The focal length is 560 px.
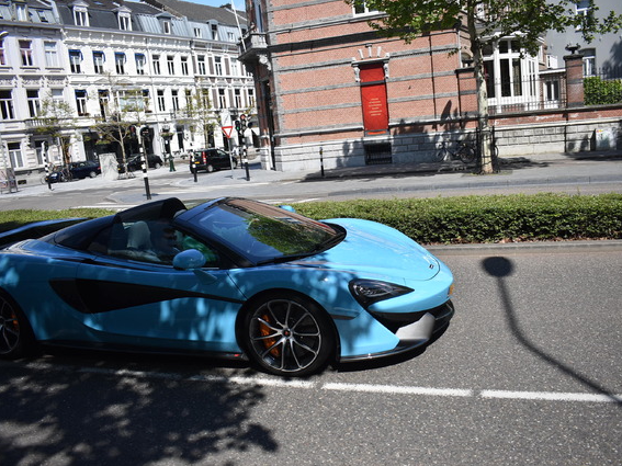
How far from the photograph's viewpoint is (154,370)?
4.73 metres

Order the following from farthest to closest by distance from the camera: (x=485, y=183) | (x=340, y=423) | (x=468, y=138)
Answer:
1. (x=468, y=138)
2. (x=485, y=183)
3. (x=340, y=423)

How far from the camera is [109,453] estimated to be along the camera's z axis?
3.52 meters

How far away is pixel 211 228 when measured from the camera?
4.72m

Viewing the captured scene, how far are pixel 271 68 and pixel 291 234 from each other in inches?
973

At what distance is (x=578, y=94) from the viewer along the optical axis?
22407 mm

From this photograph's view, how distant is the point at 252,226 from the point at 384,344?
5.42ft

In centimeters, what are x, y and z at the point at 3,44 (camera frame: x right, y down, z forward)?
(-2617, -1608, 4845)

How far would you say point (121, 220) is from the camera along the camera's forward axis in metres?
5.00

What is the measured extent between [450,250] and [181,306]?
427 cm

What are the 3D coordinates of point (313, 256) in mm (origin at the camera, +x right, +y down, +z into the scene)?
(19, 188, 4587)

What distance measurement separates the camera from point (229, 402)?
4028 millimetres

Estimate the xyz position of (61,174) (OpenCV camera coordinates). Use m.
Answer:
(-19.84, -4.64, 45.22)

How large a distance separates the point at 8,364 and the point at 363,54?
24.1 metres

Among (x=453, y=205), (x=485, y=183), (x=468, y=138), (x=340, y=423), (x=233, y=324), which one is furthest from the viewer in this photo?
(x=468, y=138)

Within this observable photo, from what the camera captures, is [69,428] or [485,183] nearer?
[69,428]

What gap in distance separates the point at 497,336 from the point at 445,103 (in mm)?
22326

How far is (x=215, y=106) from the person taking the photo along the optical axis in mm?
66218

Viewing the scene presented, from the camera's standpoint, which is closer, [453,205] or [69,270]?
[69,270]

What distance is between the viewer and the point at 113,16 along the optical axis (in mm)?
55912

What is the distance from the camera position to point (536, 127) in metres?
23.5

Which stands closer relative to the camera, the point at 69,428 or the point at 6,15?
the point at 69,428

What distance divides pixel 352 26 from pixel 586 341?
2430 cm
